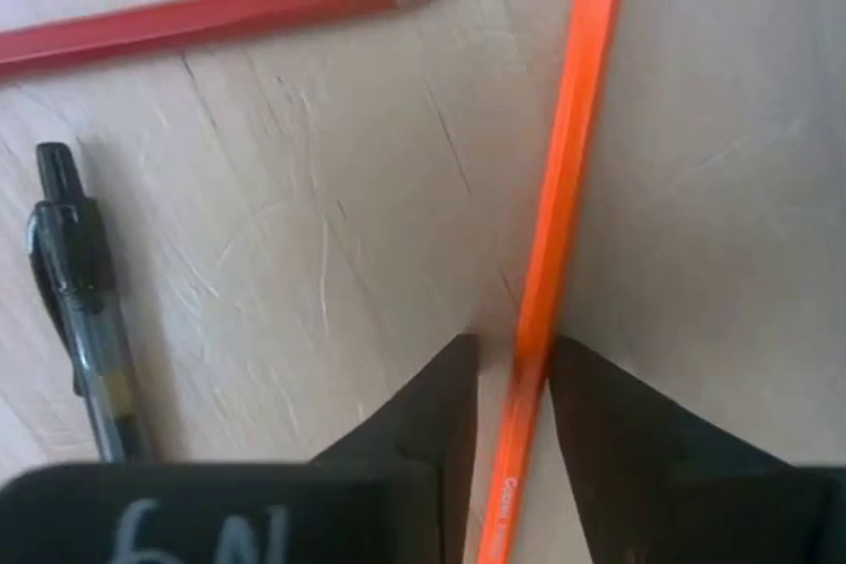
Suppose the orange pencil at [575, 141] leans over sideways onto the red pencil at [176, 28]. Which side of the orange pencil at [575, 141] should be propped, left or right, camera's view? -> left
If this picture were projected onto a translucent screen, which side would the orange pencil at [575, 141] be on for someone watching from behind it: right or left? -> left
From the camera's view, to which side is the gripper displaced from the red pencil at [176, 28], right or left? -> right
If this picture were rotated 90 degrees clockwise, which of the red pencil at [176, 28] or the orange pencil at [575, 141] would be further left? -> the orange pencil
